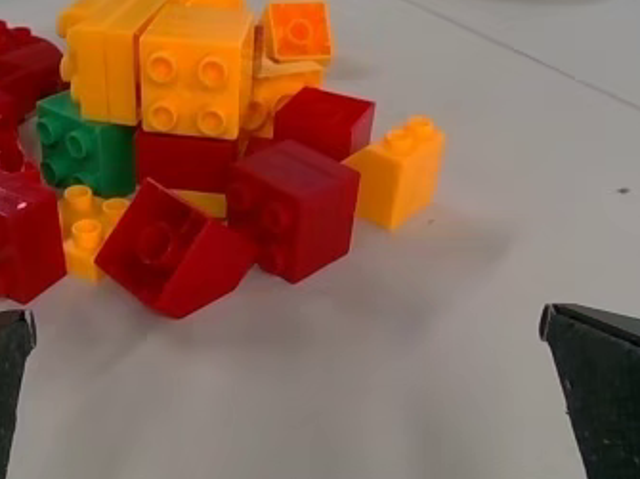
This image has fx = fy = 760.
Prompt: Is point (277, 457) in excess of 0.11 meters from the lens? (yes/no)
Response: yes

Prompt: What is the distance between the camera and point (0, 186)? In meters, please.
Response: 0.216 meters

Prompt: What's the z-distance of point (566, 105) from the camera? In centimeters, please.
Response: 38.7 centimeters

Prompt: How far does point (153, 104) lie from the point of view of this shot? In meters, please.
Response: 0.240 meters

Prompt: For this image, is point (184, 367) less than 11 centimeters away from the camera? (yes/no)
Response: no

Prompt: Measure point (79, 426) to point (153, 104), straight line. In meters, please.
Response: 0.105 meters

